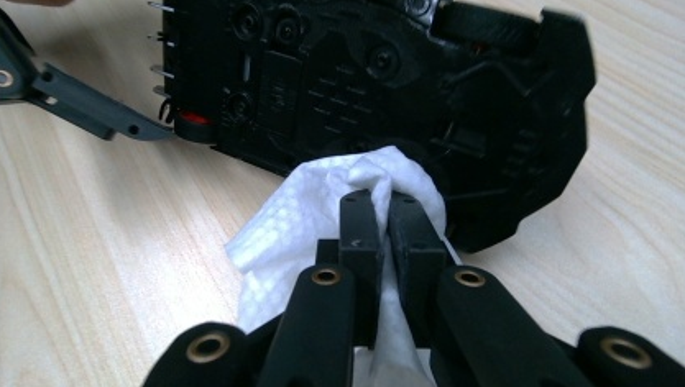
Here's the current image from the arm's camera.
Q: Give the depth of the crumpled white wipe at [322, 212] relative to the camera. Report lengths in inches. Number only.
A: 3.6
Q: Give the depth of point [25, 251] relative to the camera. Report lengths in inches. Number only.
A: 5.6
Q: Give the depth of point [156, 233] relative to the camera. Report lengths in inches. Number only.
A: 5.5
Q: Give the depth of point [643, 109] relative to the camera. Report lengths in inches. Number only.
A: 5.5
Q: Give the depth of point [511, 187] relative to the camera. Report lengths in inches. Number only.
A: 4.1
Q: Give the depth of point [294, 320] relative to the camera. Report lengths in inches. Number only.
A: 2.3
